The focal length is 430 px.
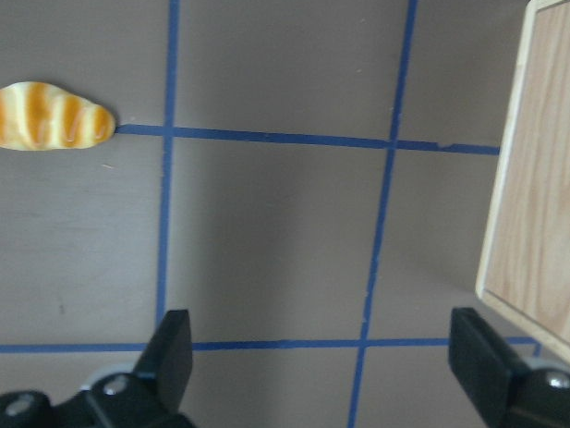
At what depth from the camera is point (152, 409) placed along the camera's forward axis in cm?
8.8

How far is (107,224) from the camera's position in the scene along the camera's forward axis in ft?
1.46

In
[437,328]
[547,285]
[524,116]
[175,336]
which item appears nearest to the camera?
[175,336]

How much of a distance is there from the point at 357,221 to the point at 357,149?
8.0 cm

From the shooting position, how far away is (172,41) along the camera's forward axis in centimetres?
41.5

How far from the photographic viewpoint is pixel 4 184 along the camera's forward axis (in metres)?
0.42

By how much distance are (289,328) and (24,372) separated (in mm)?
289

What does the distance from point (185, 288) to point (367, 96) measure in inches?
11.12

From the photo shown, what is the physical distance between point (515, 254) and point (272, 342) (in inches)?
11.13

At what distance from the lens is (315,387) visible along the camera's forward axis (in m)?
0.52

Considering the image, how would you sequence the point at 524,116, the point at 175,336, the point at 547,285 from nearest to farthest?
the point at 175,336, the point at 547,285, the point at 524,116

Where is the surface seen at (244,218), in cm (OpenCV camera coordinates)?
(-4.3, 0.5, 46.2)

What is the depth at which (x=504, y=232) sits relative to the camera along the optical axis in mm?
471

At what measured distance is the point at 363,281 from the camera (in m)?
0.50

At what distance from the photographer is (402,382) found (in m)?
0.54

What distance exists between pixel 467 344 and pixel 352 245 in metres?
0.36

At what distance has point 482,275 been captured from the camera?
1.664 feet

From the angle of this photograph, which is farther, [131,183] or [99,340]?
[99,340]

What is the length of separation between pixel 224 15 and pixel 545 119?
0.33 meters

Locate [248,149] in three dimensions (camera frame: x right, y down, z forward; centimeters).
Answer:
(-3.8, -6.7, 44.7)

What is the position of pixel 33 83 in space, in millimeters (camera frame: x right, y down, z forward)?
(-224, -116, 385)

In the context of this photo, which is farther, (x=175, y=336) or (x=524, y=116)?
(x=524, y=116)

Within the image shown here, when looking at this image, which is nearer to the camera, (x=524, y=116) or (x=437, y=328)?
(x=524, y=116)
